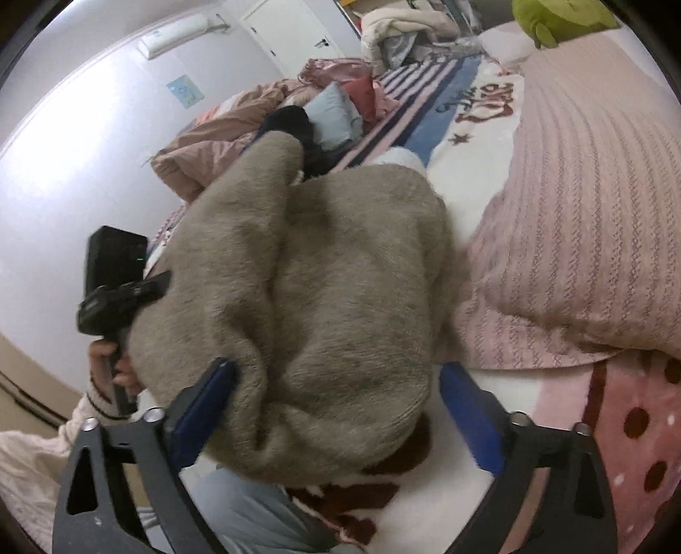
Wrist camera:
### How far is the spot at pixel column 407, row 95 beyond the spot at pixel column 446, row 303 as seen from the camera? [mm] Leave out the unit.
368

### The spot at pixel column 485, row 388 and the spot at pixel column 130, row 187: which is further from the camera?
spot at pixel column 130, row 187

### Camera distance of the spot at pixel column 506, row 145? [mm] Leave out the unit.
231

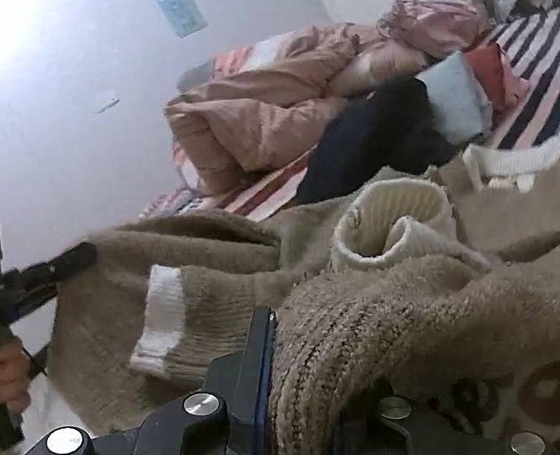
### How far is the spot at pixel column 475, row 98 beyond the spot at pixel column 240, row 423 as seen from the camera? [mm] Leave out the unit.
557

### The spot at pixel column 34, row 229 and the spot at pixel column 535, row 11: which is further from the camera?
spot at pixel column 34, row 229

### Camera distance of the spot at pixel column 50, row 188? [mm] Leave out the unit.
2341

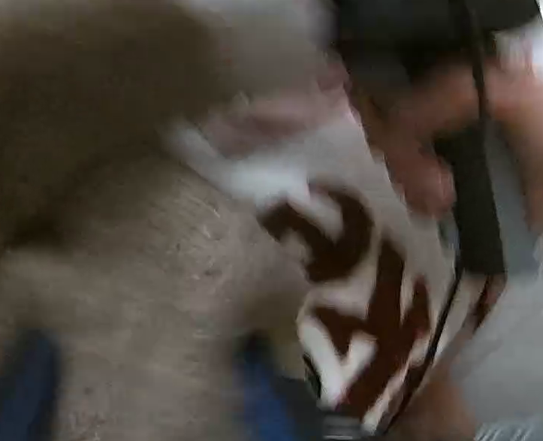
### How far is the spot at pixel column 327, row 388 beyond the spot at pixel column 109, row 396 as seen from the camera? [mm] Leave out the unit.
82

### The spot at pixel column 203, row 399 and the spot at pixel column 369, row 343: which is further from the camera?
spot at pixel column 369, row 343

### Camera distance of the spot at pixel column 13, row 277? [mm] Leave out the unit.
114

